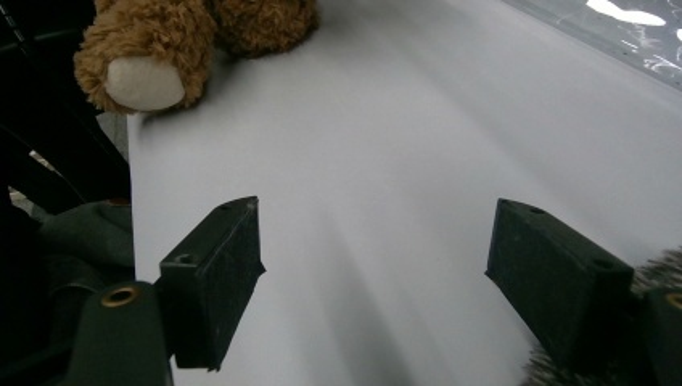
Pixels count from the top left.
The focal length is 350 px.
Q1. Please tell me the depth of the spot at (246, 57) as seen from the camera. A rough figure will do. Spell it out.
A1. Twenty-nine centimetres

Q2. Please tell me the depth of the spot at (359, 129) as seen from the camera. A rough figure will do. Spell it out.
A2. Twenty-one centimetres

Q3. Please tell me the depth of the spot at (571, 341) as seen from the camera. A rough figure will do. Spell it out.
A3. Seven centimetres

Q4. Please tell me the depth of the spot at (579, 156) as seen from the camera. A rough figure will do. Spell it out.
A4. Sixteen centimetres

